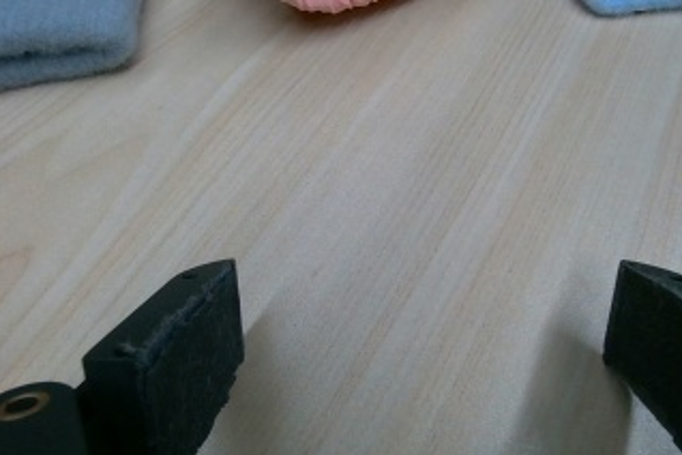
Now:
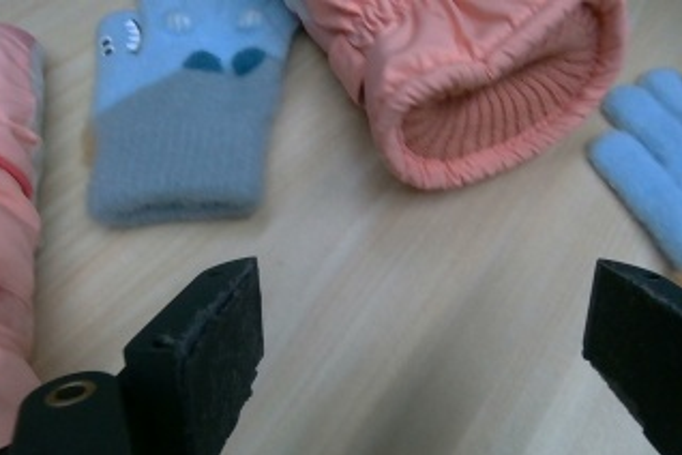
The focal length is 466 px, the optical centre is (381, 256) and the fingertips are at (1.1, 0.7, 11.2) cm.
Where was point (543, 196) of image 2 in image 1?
[451, 17]
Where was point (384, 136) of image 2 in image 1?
out of view
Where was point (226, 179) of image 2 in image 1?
[84, 13]
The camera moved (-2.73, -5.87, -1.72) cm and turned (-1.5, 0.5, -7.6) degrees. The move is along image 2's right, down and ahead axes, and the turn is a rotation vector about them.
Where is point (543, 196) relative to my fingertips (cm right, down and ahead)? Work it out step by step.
Same point in image 1: (451, 17)
Lens distortion: small
Corrected for the turn = (451, 17) rotated by (1.5, -0.5, 7.6) degrees = (480, 13)
Shift in y = 13 - 196 = -183 px
Pixels from centre = 13 - 256 = -243 px
Depth = (focal length * move down - pixels from centre * move ahead) / shift = (466 * (-5.87) - (-243) * (-1.72)) / (-183) = (-2735.42 - 417.96) / (-183) = -3153.38 / (-183) = 17.2 cm
Right of the camera = (x - centre x) * depth / focal length = (543 - 381) * 17.2 / 466 = 6.0 cm
Down from the camera = (y - centre y) * depth / focal length = (196 - 256) * 17.2 / 466 = -2.2 cm
From the fingertips = (right, down, depth) - fingertips = (6.0, -2.2, 17.2) - (1.1, 0.7, 11.2) = (4.9, -2.9, 6.0) cm
Between the fingers? no
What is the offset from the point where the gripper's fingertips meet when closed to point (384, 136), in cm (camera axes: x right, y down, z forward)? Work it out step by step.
Same point in image 1: out of view, so can't triangulate
Depth by eye: about 13.9 cm
Right of the camera = (x - centre x) * depth / focal length = (384 - 381) * 13.9 / 466 = 0.1 cm
Down from the camera = (y - centre y) * depth / focal length = (136 - 256) * 13.9 / 466 = -3.6 cm
From the fingertips = (right, down, depth) - fingertips = (0.1, -3.6, 13.9) - (1.1, 0.7, 11.2) = (-1.0, -4.3, 2.7) cm
Between the fingers? no
